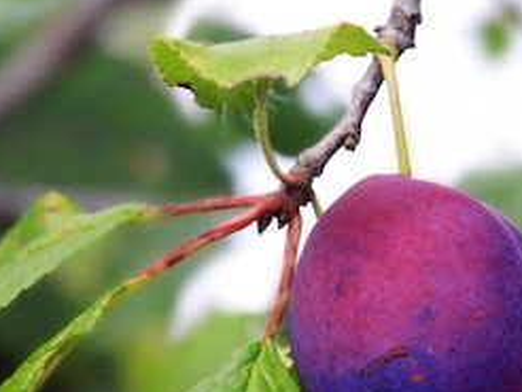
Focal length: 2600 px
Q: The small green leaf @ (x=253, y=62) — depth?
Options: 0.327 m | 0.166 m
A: 0.327 m
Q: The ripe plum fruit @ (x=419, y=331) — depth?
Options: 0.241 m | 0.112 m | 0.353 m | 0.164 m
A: 0.353 m
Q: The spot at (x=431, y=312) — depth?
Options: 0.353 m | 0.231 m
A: 0.353 m
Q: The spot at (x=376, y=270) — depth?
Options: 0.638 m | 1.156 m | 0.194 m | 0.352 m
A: 0.352 m
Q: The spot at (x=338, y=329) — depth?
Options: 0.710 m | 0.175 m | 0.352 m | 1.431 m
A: 0.352 m
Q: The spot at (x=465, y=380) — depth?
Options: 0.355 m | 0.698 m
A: 0.355 m
